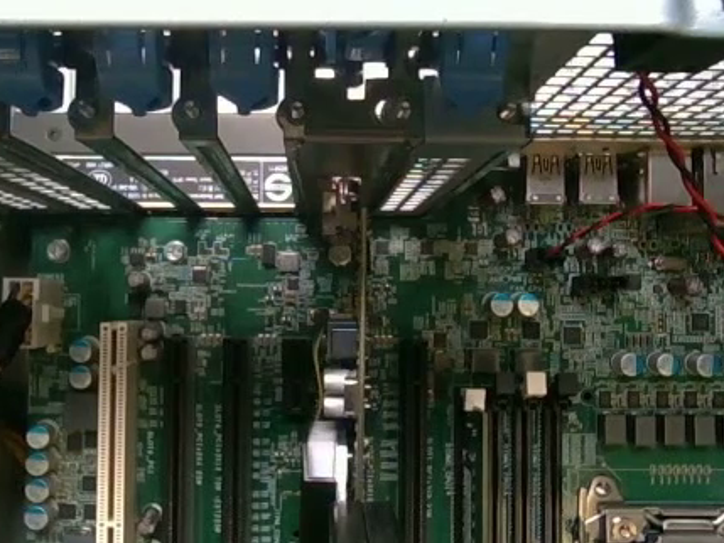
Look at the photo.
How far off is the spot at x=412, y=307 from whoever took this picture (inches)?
9.4 in.

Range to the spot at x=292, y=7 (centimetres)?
8.7 cm.

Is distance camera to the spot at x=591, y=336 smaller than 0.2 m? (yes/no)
No.

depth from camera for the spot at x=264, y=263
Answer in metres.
0.234 m.

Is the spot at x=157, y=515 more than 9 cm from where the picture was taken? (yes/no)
Yes.

